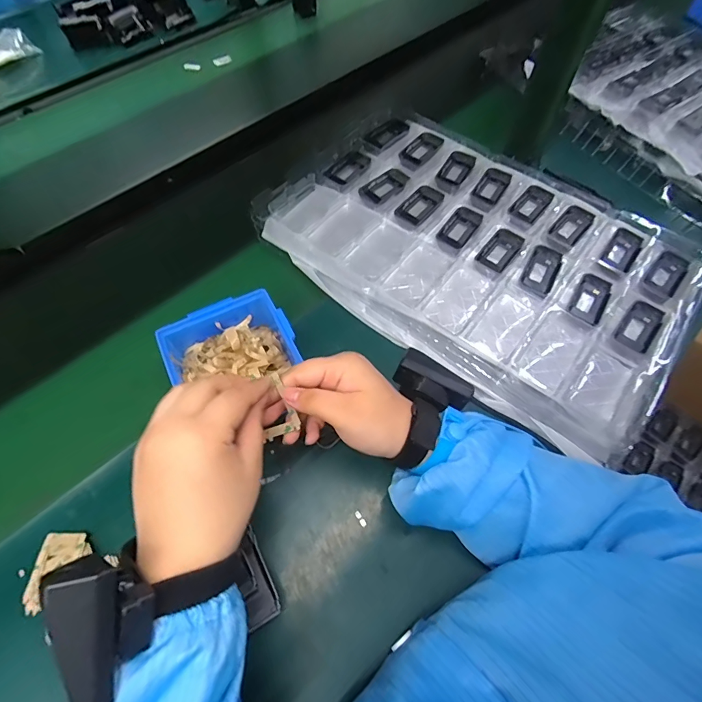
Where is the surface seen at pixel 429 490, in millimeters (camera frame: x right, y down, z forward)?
(61, 108, 317)

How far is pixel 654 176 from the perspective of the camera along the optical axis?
590 millimetres

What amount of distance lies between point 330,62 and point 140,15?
1.311ft

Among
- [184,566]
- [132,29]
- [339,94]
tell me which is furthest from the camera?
[339,94]

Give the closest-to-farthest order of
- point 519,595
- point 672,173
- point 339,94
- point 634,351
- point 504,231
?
point 519,595 < point 634,351 < point 504,231 < point 672,173 < point 339,94

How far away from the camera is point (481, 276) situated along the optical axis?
0.490 metres

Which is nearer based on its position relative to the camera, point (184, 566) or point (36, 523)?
point (184, 566)

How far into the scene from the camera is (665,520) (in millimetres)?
295

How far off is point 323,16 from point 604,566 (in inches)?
51.59

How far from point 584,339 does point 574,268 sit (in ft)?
0.300

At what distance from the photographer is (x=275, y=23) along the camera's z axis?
872 millimetres

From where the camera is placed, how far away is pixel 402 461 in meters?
0.333

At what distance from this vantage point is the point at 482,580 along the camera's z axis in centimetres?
31.9

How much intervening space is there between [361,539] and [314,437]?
0.117 m

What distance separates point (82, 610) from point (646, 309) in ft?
1.844

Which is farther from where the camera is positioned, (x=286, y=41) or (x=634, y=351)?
(x=286, y=41)

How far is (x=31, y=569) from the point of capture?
371mm

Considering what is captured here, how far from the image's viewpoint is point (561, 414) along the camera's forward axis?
0.420m

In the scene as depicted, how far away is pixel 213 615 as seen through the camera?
0.244 metres

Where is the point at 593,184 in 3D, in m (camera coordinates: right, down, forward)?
(0.366, -0.251, 0.611)

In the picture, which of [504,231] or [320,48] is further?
[320,48]

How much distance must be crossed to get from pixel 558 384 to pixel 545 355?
3.5cm

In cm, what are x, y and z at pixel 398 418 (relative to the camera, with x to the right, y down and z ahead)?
(3.7, 5.2, 31.5)
